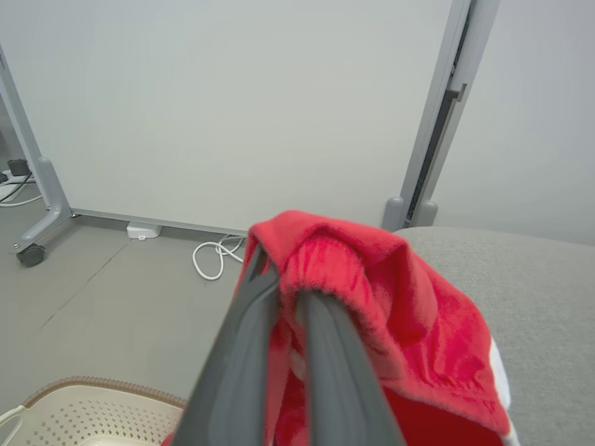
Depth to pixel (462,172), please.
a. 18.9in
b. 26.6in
b
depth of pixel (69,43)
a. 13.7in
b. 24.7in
b
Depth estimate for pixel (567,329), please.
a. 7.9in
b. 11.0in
b
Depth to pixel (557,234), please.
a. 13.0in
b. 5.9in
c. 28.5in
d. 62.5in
c
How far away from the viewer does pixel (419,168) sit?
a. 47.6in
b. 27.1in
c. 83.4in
b
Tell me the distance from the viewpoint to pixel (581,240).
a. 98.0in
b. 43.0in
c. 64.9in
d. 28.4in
d
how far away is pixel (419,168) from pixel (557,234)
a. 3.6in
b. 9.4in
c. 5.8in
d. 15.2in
d
